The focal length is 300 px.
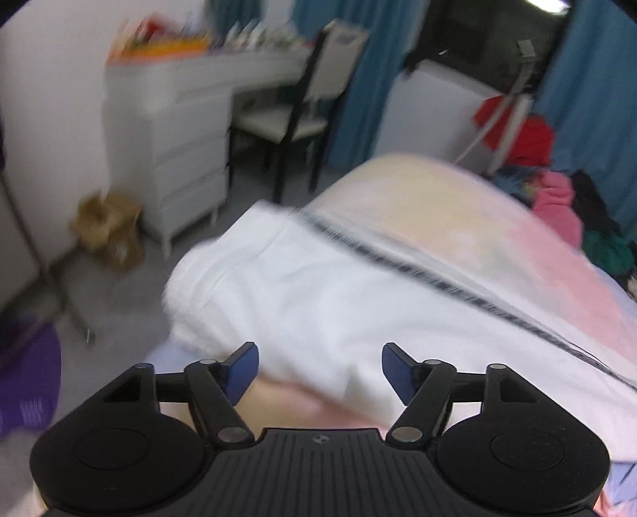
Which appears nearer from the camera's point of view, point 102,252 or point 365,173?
point 365,173

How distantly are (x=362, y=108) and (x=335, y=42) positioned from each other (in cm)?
67.9

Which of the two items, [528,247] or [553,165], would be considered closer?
[528,247]

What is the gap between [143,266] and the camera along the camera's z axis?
1.103 meters

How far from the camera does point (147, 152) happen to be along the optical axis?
2.605 feet

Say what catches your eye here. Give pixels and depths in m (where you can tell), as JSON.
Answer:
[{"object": "cardboard box", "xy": [107, 235], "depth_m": 0.880}, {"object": "white garment", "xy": [342, 294]}, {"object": "chair", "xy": [311, 103]}, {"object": "pastel bed cover", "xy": [477, 222], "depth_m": 0.506}]

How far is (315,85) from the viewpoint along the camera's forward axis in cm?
105.2

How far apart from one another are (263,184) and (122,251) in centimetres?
90.1

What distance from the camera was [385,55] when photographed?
1.298m

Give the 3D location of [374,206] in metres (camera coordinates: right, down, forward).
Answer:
(0.091, -0.111, 0.467)

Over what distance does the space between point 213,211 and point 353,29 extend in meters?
1.061

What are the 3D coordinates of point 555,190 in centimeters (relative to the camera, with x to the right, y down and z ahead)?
(117.7, -41.8, 107.1)

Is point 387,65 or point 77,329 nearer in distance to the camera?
point 77,329

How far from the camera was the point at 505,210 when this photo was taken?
562 mm

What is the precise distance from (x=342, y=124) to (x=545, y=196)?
4.137 ft

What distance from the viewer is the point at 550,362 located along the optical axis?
30.8cm

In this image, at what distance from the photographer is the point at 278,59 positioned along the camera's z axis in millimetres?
1023

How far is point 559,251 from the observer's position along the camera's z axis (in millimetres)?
516
